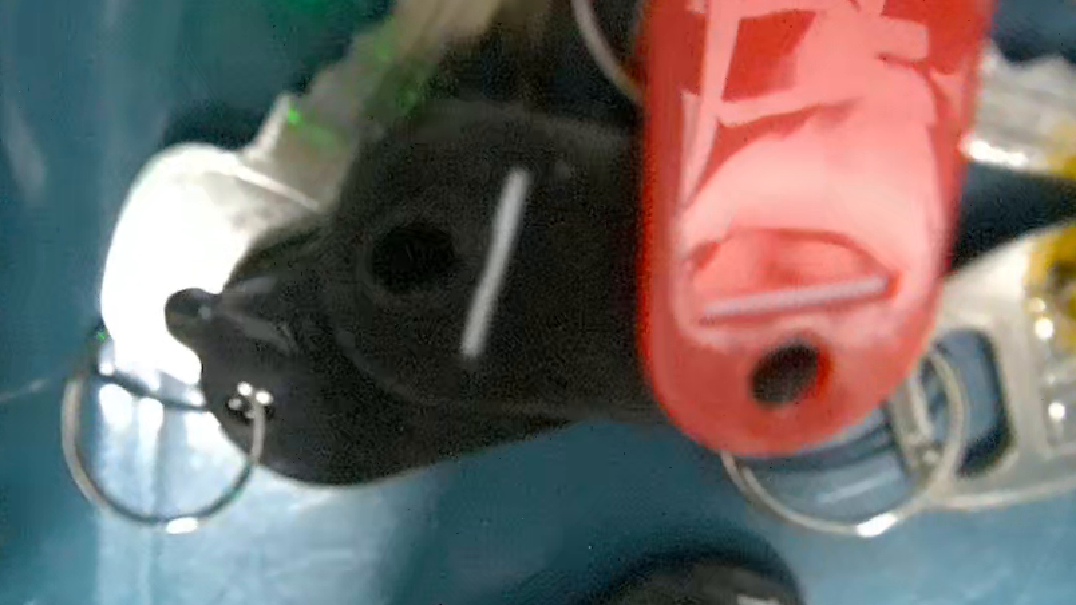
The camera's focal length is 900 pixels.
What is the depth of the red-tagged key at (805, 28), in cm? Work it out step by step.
True size ≈ 2.0 cm
Opposite edges: (647, 8), (982, 52)
Size in pixels = √((982 − 647)² + (52 − 8)²) = 338 px
Depth = focal length × true size / size in pixels = 900 × 2.0 / 338 = 5.3 cm
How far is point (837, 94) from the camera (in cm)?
5.3
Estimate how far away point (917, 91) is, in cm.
5.3
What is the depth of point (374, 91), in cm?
6.7
